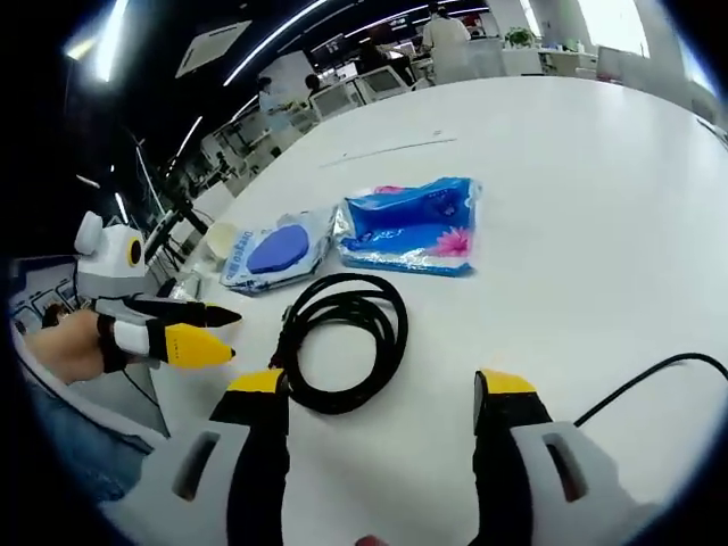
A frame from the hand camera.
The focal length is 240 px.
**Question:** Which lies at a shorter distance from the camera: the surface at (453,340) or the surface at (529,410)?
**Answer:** The surface at (529,410) is the nearer one.

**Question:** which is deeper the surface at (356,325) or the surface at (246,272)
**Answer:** I'd go with the surface at (246,272).

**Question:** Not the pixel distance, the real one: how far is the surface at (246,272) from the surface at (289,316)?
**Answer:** 6.4 inches

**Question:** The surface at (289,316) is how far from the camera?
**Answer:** Roughly 7.5 inches from the viewpoint.

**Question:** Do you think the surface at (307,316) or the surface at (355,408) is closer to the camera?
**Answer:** It looks like the surface at (355,408) is nearer.

